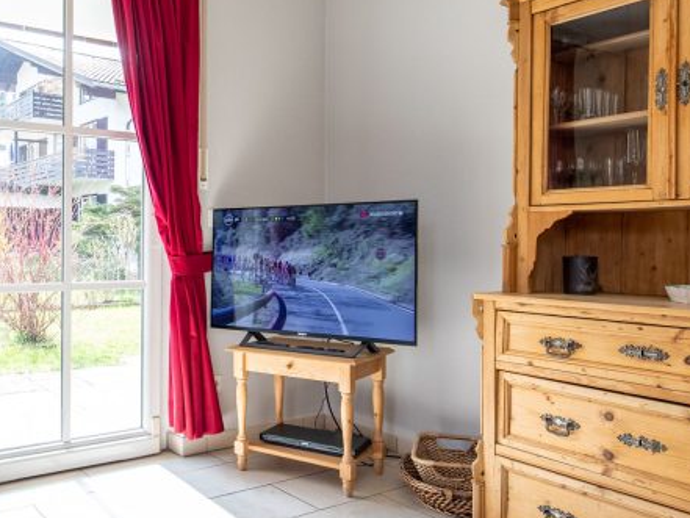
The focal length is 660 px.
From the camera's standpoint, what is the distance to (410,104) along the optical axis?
3.28 metres

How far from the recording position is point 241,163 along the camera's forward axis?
332cm

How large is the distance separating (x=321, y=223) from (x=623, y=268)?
1109mm

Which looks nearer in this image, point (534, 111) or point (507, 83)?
point (534, 111)

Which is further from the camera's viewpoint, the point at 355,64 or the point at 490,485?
the point at 355,64

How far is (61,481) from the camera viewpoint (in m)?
2.65

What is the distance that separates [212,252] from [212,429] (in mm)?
833

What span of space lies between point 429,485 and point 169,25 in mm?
2241

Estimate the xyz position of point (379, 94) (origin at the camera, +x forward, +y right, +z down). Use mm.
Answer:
(3427, 136, -831)

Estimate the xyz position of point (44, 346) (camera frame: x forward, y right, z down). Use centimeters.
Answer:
(273, -134, 39)

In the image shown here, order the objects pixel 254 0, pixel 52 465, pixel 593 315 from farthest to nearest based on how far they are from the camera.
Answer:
1. pixel 254 0
2. pixel 52 465
3. pixel 593 315

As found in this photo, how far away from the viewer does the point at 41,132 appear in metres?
2.67

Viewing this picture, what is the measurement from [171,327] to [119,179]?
75cm

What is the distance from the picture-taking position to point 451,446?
307cm

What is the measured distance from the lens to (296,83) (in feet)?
11.7

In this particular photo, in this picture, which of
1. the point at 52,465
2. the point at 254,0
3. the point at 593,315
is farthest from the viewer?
the point at 254,0

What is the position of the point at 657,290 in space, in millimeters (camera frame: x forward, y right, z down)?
(2546, 999, 98)

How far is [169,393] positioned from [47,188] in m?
1.14

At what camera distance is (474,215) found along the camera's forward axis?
3.05 metres

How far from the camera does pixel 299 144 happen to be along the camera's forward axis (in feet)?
11.8

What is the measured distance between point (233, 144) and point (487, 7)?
50.2 inches

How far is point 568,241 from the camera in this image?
2.68 metres

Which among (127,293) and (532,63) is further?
(127,293)
